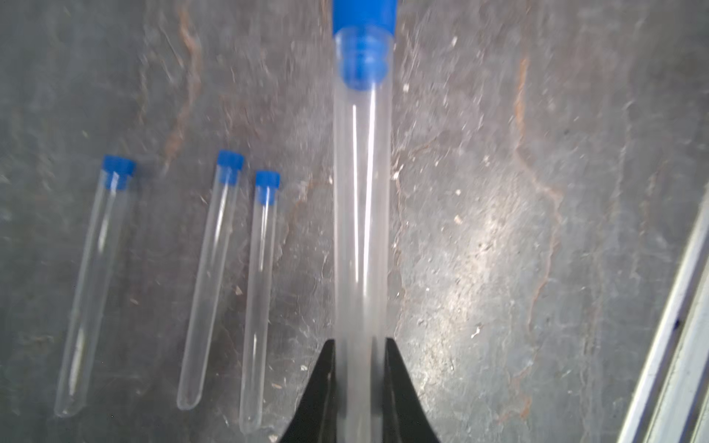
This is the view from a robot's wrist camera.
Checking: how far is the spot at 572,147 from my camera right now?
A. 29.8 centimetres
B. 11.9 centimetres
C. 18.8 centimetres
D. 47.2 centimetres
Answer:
C
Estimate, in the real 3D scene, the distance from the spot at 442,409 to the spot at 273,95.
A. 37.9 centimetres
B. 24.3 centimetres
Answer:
B
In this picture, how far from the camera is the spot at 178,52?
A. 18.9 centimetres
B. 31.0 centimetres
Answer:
A
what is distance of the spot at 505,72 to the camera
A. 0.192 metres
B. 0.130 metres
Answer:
A
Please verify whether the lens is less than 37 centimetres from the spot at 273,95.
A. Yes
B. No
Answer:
A
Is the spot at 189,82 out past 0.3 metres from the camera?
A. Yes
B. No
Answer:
B
